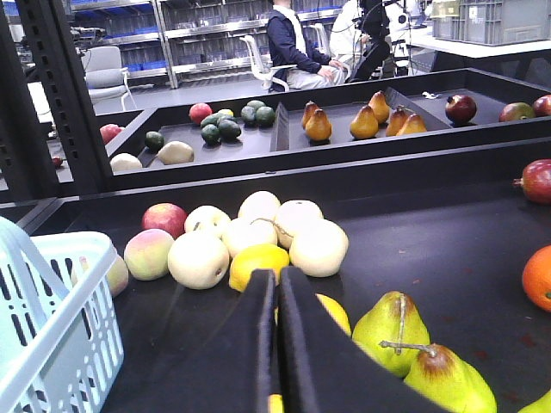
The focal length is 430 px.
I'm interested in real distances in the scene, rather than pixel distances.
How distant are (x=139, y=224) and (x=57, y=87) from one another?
0.938ft

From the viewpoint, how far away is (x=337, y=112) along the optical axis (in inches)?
58.05

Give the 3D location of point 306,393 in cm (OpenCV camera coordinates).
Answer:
(0.5, 3.0, 6.4)

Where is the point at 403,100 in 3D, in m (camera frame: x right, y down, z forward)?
(0.407, -0.297, 1.347)

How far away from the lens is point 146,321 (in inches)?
22.21

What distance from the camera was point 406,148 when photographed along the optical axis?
2.982 feet

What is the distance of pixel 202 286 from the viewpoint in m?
0.597

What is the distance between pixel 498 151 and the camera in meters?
0.798

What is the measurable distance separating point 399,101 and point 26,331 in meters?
1.206

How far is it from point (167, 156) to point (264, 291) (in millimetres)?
1005

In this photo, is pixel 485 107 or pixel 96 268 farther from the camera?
pixel 485 107

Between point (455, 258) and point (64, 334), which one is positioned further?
point (455, 258)

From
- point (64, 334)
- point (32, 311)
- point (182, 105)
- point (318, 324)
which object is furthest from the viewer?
point (182, 105)

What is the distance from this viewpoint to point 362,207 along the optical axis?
791mm

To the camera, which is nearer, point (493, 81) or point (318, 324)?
point (318, 324)

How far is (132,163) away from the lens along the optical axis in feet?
3.294

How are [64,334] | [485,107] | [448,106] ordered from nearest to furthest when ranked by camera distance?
[64,334] → [448,106] → [485,107]

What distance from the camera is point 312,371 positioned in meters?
0.070

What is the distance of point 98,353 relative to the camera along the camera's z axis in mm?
427

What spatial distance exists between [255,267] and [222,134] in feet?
2.624

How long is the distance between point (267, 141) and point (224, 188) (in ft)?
1.583

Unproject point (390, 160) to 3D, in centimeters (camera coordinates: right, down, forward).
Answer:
(22.0, -6.4, 80.6)

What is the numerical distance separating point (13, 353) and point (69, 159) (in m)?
0.403
